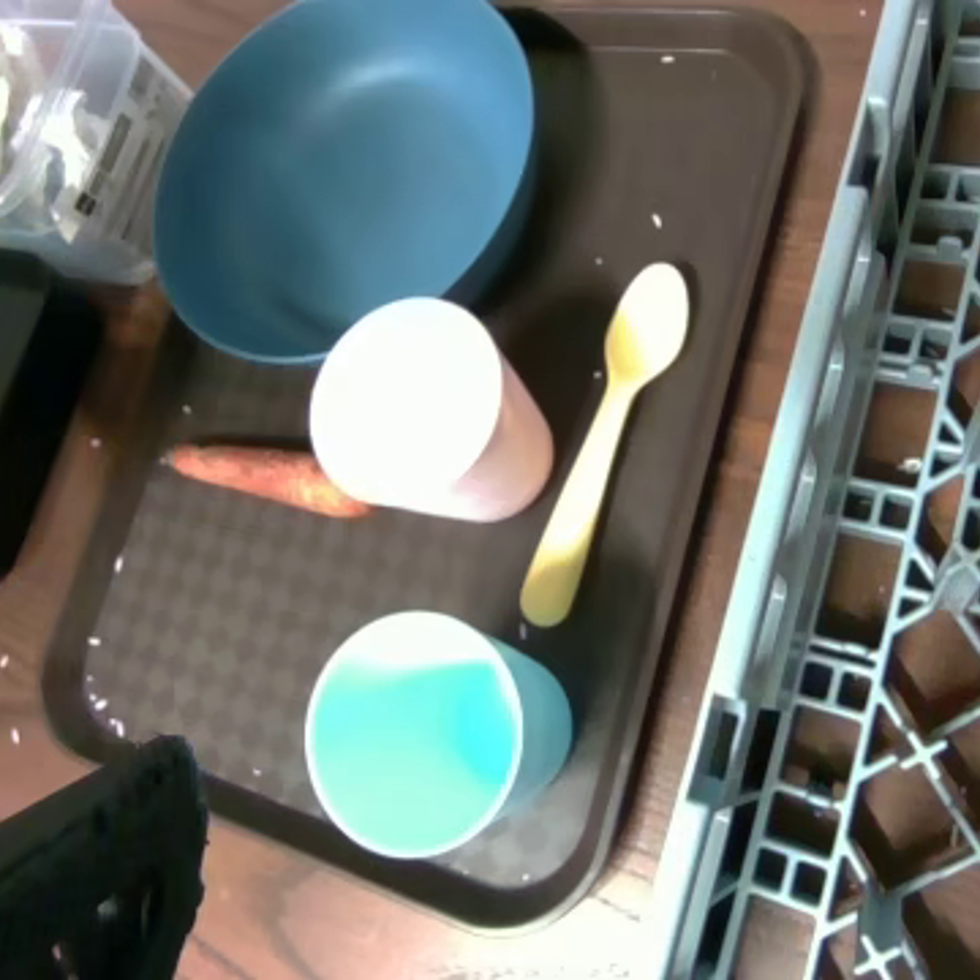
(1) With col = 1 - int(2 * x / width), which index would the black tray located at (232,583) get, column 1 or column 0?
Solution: column 1
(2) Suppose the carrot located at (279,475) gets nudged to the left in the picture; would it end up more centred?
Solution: no
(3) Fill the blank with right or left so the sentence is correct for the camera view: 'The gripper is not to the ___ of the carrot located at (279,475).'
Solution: left
